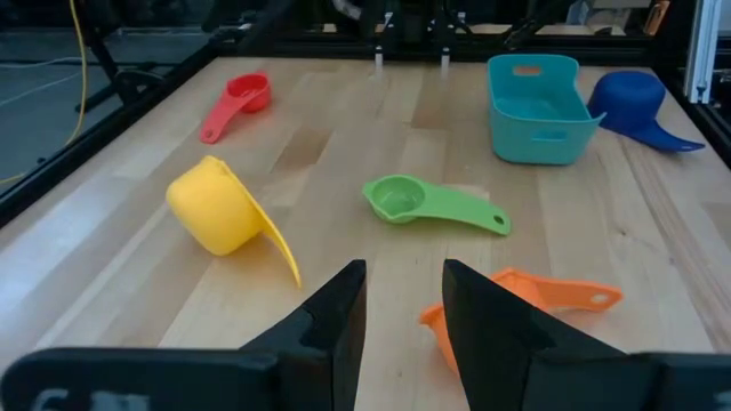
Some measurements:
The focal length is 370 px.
Of the two candidates, the light blue cup at pixel x=544, y=125 and the handle at pixel x=450, y=204, the one nearest the TCP is the handle.
Horizontally, the yellow cup at pixel x=217, y=209 is offset from the gripper to the left.
The forward offset of the yellow cup at pixel x=217, y=209 from the gripper's fingertips along the gripper's pointing direction is seven inches.
